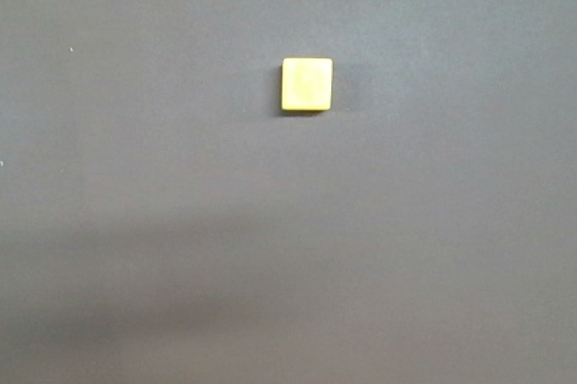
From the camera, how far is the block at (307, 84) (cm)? Approx. 53.2 cm.
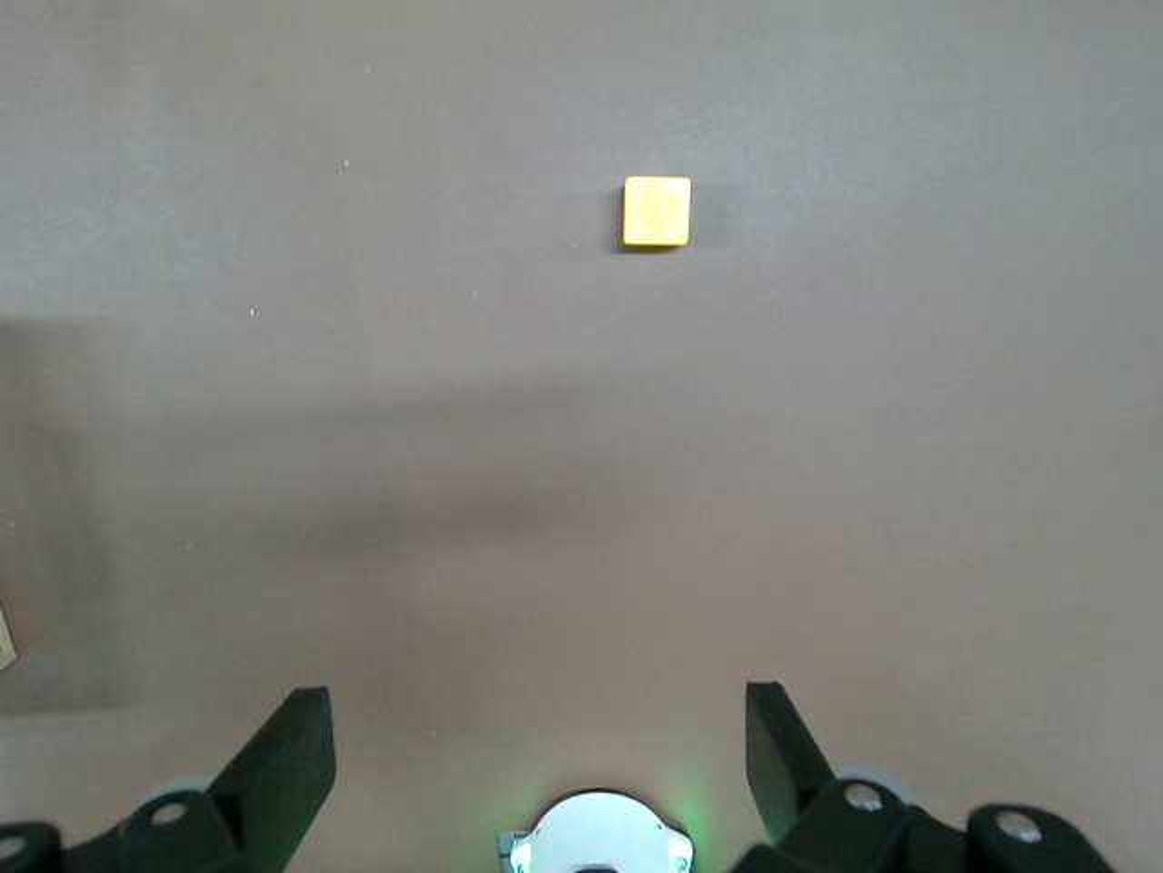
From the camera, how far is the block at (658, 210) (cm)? Approx. 54.1 cm.
